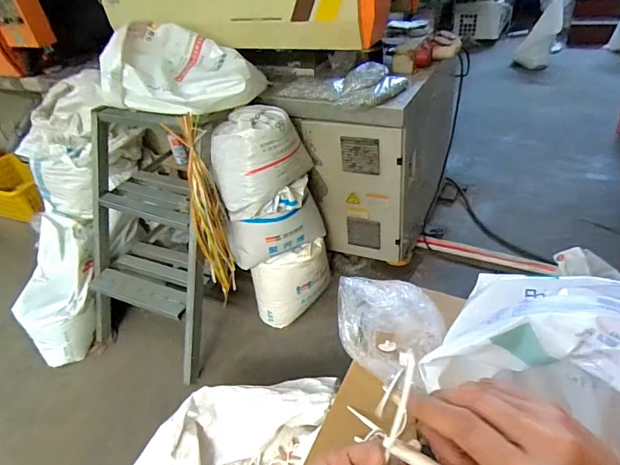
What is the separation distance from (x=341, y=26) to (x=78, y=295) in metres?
1.336

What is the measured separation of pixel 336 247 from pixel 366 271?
20.5 centimetres

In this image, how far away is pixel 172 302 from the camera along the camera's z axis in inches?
55.89

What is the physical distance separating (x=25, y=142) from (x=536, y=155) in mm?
3006

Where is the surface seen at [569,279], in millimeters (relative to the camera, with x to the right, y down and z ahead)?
(440, 80, 685)

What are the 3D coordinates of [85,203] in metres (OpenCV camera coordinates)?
(-0.923, -0.117, 1.664)

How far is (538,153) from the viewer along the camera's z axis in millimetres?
2356

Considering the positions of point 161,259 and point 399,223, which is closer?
point 399,223

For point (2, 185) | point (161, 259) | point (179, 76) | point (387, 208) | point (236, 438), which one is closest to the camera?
point (236, 438)

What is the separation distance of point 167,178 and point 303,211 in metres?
0.646

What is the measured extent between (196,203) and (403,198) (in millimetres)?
736

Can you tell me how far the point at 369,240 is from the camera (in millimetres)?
1631

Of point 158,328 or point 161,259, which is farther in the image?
point 161,259

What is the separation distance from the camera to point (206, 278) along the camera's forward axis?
4.716ft

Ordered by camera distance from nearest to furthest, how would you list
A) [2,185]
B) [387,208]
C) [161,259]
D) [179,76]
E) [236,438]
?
[236,438], [179,76], [387,208], [161,259], [2,185]

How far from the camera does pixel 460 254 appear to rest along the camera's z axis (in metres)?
1.808

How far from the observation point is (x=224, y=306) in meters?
1.524

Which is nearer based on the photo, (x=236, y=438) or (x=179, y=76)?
(x=236, y=438)

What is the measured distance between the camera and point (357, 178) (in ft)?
4.901

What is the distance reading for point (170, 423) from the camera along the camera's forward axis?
1.208m

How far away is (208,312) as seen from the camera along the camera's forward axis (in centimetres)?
148.0

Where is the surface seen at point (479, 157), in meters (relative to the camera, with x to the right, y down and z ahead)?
(0.998, -0.440, 2.378)

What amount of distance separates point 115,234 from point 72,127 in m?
0.445
